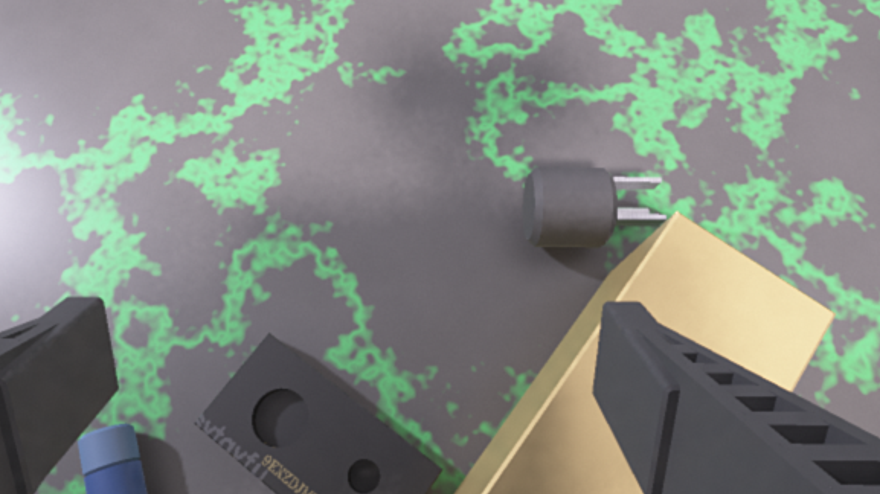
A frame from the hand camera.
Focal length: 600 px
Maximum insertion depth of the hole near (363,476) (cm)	0.7
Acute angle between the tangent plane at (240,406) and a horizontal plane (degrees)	0
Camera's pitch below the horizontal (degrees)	71
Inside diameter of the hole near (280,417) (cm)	1.7
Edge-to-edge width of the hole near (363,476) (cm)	0.9
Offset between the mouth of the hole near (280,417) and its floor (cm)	0.5
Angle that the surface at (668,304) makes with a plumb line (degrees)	90
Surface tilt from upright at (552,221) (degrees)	46
